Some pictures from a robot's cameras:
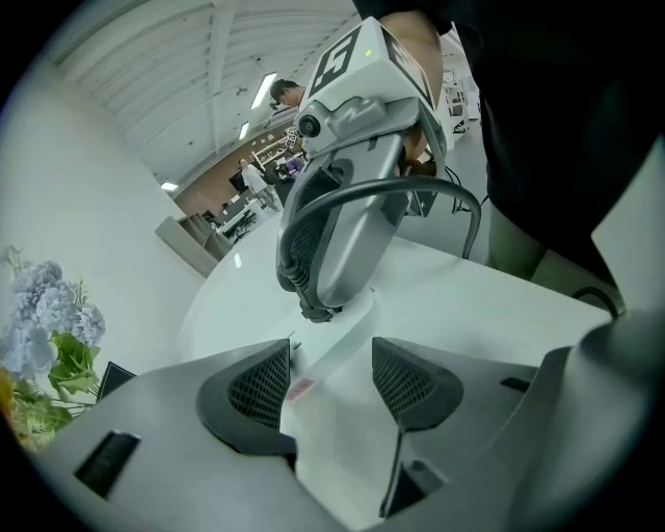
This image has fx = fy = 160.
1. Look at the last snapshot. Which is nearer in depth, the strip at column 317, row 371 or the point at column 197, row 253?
The strip at column 317, row 371
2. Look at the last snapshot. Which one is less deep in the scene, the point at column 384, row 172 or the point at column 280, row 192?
The point at column 384, row 172
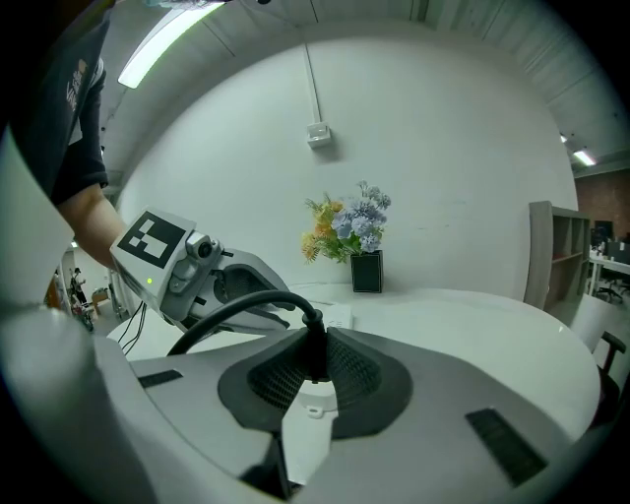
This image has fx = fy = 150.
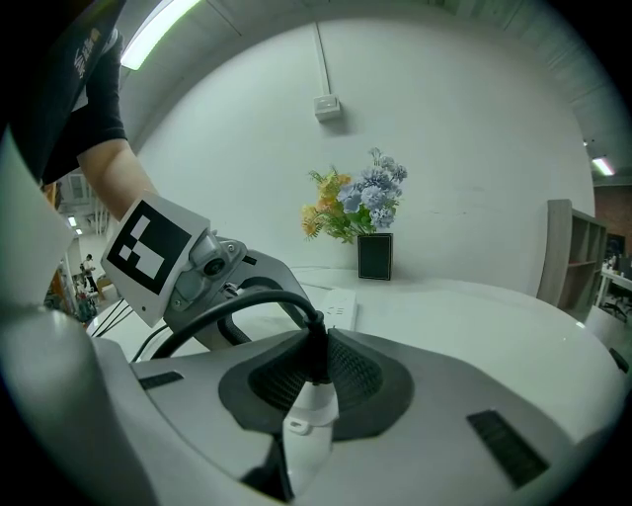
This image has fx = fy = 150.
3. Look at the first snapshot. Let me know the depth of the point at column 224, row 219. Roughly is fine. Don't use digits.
One hundred twenty-eight inches
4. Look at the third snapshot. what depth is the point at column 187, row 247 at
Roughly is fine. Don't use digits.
Four inches
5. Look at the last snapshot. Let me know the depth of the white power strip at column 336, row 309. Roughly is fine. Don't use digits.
Nine inches
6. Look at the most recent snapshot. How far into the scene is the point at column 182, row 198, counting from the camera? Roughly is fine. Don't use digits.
Twenty-eight inches
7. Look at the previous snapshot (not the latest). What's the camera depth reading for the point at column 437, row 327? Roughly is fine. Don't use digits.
Nine inches
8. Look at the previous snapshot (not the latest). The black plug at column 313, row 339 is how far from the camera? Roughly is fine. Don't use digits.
Four inches
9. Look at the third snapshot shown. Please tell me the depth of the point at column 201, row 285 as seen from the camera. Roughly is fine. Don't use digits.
Four inches
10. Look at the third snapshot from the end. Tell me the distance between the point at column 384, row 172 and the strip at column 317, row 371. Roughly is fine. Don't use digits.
Six inches
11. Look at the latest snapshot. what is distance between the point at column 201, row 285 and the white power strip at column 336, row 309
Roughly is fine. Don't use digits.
Seven inches
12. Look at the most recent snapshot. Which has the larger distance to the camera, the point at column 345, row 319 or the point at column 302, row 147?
The point at column 302, row 147
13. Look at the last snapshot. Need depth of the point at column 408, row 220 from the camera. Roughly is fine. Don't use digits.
Eighteen inches
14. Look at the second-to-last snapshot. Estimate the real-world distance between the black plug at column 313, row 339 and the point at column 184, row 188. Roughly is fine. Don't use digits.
Forty-five inches
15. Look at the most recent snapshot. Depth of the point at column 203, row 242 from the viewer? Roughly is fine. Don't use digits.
Four inches
